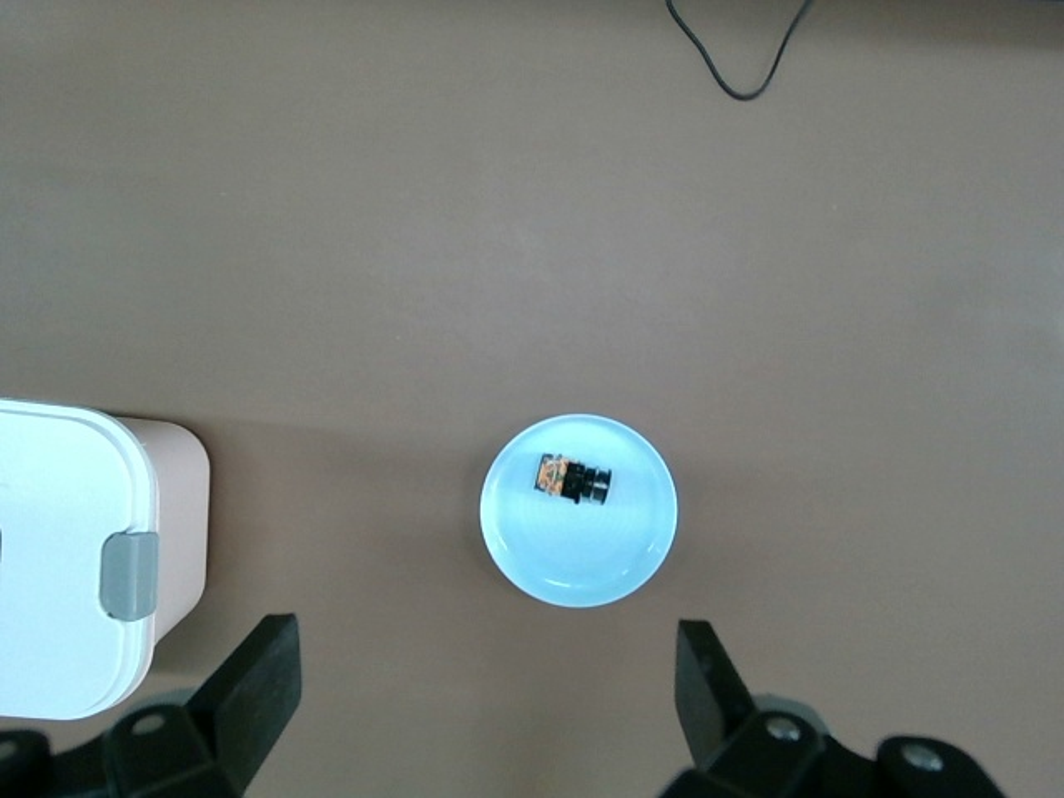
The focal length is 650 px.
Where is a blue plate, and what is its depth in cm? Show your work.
Position in the image: (574, 556)
Edges: (481, 510), (675, 510)
Apparent span = 675 − 481 = 194 px
True span ≈ 18.5 cm
Distance = focal length × true span ÷ apparent span = 650 × 18.5 ÷ 194 = 62.0 cm
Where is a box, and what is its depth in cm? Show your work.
Position in the image: (102, 491)
Edges: (104, 414), (104, 709)
Apparent span = 709 − 414 = 295 px
True span ≈ 22.4 cm
Distance = focal length × true span ÷ apparent span = 650 × 22.4 ÷ 295 = 49.4 cm
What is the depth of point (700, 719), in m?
0.13
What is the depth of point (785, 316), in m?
0.60
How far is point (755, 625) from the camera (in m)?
0.63
